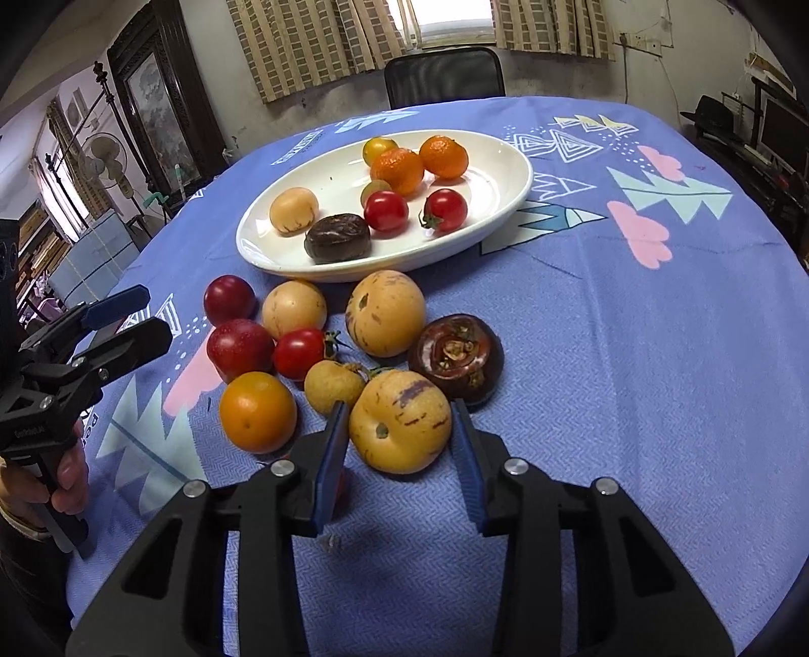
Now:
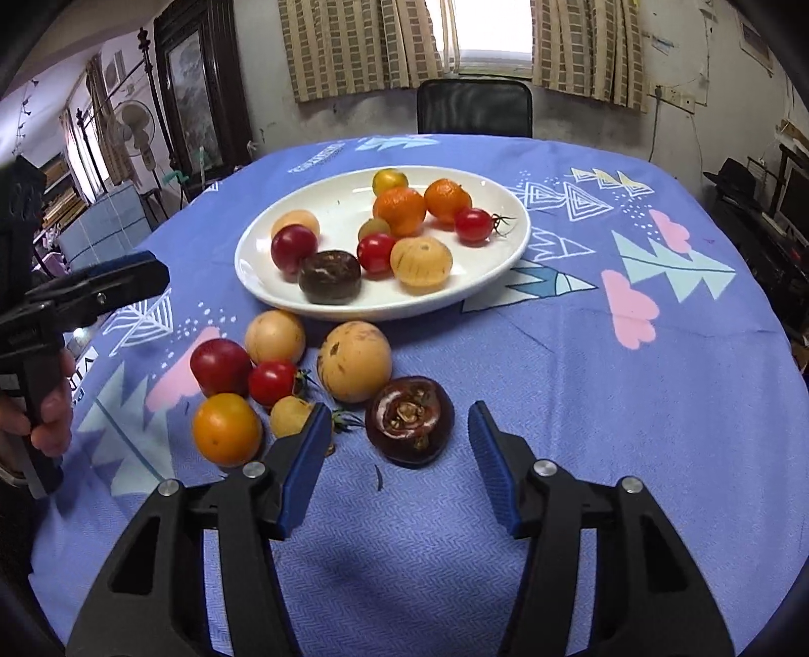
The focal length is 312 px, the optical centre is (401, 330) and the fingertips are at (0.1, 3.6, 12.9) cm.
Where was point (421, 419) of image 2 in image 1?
[472, 355]
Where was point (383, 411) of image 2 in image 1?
[429, 354]
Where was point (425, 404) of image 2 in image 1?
[472, 339]
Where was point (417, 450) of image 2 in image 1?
[474, 388]
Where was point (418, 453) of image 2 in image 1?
[475, 390]
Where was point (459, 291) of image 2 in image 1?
[478, 228]
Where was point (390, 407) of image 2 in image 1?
[436, 348]
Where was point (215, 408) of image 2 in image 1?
[242, 390]
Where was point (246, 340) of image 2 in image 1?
[264, 316]
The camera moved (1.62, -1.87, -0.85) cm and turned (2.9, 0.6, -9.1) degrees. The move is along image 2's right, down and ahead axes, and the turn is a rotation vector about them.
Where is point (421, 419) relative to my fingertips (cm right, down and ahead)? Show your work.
Match in image 1: (472, 355)
Lens distortion: small
Corrected for the turn = (472, 355) rotated by (-2.9, -0.6, 9.1) degrees = (463, 382)
Shift in x = 463 − 421 = 42 px
Pixels from centre = 463 − 401 = 62 px
Depth = (focal length × move right − pixels from centre × move ahead) / shift = (312 × 1.62 − 62 × (-0.85)) / 42 = (505.44 − (-52.7)) / 42 = 558.14 / 42 = 13.3 cm
Right of the camera = (x − centre x) × depth / focal length = (421 − 401) × 13.3 / 312 = 0.9 cm
Down from the camera = (y − centre y) × depth / focal length = (419 − 330) × 13.3 / 312 = 3.8 cm
From the fingertips = (right, down, depth) − fingertips = (0.9, 3.8, 13.3) − (0.1, 3.6, 12.9) = (0.8, 0.2, 0.4) cm
Between the fingers? yes
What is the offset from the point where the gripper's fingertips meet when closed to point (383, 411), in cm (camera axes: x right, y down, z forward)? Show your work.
Match in image 1: (429, 354)
Lens distortion: small
Corrected for the turn = (429, 354) rotated by (-2.9, -0.6, 9.1) degrees = (420, 374)
Shift in x = 420 − 383 = 37 px
Pixels from centre = 420 − 401 = 19 px
Depth = (focal length × move right − pixels from centre × move ahead) / shift = (312 × 1.62 − 19 × (-0.85)) / 37 = (505.44 − (-16.15)) / 37 = 521.59 / 37 = 14.1 cm
Right of the camera = (x − centre x) × depth / focal length = (383 − 401) × 14.1 / 312 = -0.8 cm
Down from the camera = (y − centre y) × depth / focal length = (411 − 330) × 14.1 / 312 = 3.7 cm
From the fingertips = (right, down, depth) − fingertips = (-0.8, 3.7, 14.1) − (0.1, 3.6, 12.9) = (-0.9, 0.1, 1.2) cm
Between the fingers? maybe
